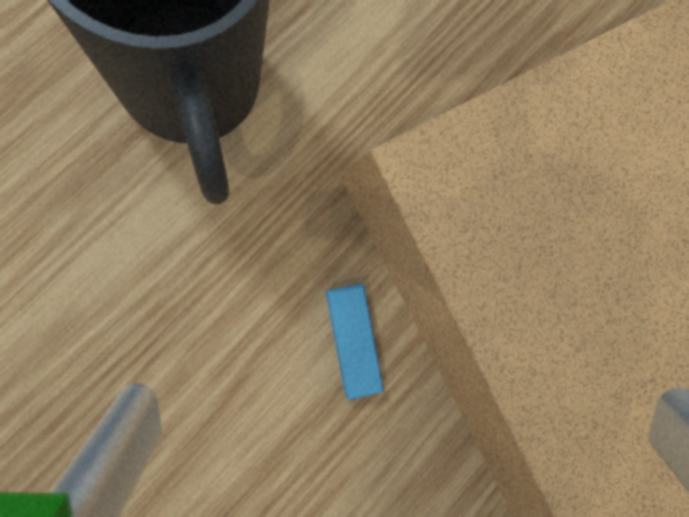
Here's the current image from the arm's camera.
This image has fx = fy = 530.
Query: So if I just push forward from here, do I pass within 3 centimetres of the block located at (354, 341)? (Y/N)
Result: N
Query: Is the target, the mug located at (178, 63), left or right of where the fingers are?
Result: left
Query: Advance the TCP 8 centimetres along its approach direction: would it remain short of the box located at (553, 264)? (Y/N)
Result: Y
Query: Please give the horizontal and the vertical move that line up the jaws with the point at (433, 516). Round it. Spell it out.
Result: right three centimetres and down fifteen centimetres
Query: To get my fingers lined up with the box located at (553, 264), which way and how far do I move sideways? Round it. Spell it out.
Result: right seven centimetres
